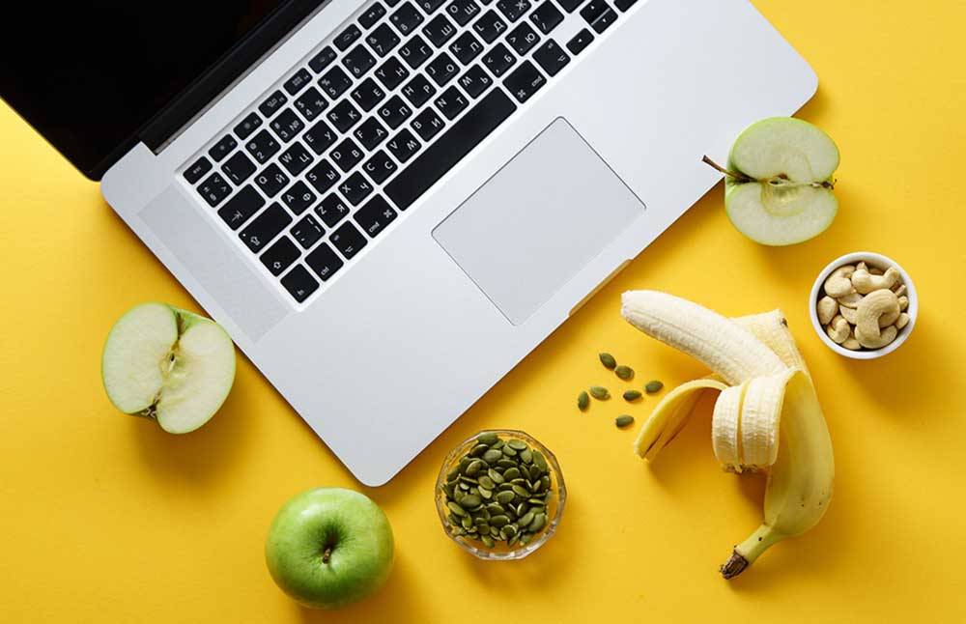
The black keyboard key at 449,149 has a depth from the camera of 831 millimetres.
The distance from the camera to pixel 330,337 is 833 millimetres.
Straight-line distance, pixel 578,80 to the green apple at 168,366: 304 millimetres.
The bowl of seeds at 500,495 has a depth from the camera of 850 millimetres.
In camera coordinates, the green apple at 168,366 has a depth of 846 millimetres.
